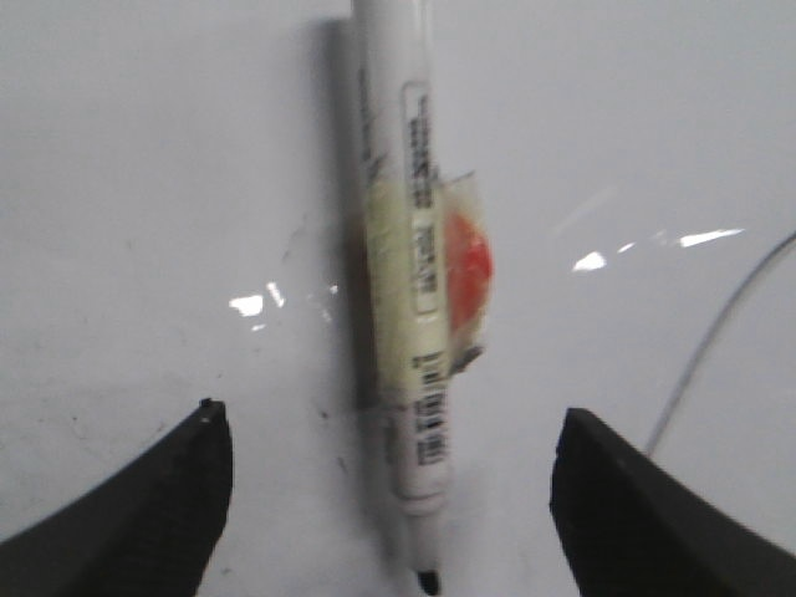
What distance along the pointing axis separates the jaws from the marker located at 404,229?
About 0.03 meters, forward only.
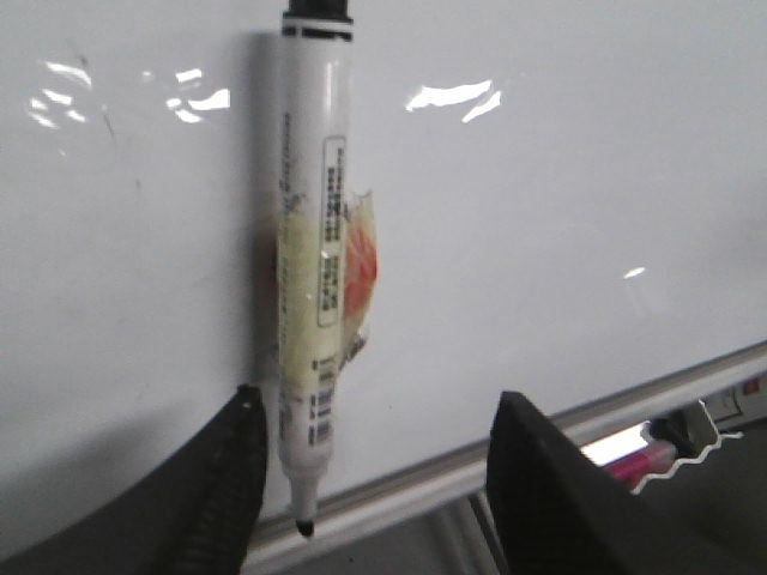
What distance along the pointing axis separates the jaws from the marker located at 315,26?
About 0.03 meters, forward only.
